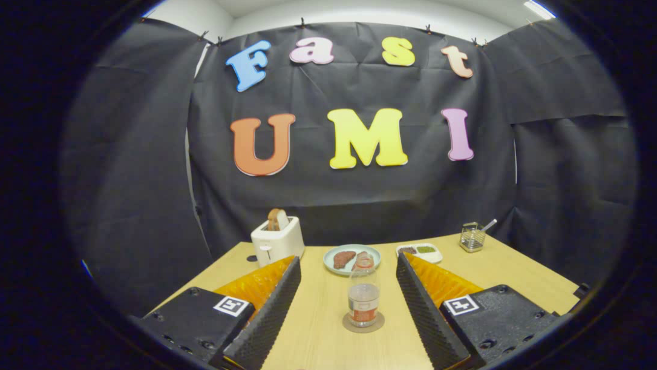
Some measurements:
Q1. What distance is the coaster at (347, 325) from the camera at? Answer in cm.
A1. Approx. 30.8 centimeters

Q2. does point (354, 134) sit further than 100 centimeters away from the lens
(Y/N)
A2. N

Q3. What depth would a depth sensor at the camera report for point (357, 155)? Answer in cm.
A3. Approx. 82.5 centimeters

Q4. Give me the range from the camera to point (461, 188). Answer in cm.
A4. Approx. 82.0 centimeters

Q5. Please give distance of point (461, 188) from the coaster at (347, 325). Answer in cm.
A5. Approx. 86.7 centimeters

